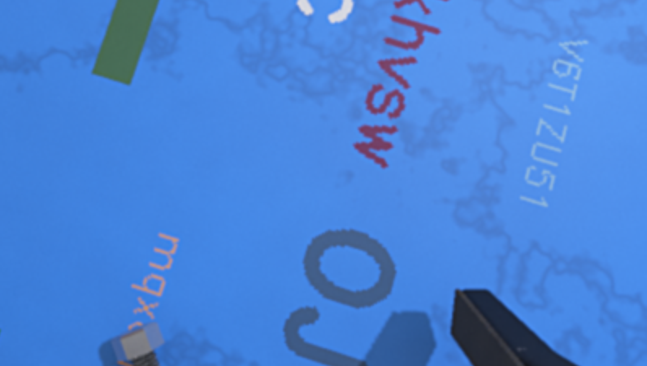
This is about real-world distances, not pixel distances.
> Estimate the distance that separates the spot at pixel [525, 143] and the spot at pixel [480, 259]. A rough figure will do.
29 mm.
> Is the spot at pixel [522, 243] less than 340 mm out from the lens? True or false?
True.
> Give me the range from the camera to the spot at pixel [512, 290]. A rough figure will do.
168 mm.
